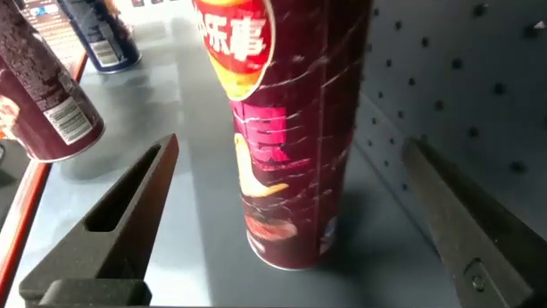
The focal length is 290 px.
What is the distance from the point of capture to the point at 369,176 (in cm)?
24.8

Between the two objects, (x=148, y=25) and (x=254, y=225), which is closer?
(x=254, y=225)

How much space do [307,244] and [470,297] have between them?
0.331 ft

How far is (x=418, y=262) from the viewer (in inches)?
7.68

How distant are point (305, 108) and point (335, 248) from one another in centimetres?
13.3

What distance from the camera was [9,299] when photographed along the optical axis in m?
0.194

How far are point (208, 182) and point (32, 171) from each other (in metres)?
0.180

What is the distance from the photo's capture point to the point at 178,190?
25.0 centimetres

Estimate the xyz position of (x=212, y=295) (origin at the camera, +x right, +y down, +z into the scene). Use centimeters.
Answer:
(-4.0, 9.2, 19.0)

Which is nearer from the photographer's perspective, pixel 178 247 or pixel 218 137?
pixel 178 247

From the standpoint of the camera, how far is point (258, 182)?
144 millimetres

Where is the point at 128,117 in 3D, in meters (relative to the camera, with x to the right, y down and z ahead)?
(-0.164, -0.041, 0.327)

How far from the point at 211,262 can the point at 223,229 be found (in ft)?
0.083

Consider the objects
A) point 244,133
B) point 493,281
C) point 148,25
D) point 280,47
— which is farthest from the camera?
point 148,25

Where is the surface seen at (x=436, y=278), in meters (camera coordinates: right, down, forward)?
(0.105, 0.080, 0.188)

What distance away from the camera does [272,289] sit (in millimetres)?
190

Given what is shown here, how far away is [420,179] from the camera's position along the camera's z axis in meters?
0.108

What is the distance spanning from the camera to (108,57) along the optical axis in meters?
0.400

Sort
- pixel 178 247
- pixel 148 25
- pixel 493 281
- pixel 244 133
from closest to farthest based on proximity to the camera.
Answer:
pixel 493 281, pixel 244 133, pixel 178 247, pixel 148 25

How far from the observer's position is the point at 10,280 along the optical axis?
0.671ft

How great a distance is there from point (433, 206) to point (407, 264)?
115mm

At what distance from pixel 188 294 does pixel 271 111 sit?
0.146 meters

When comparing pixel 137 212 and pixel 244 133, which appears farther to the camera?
pixel 244 133
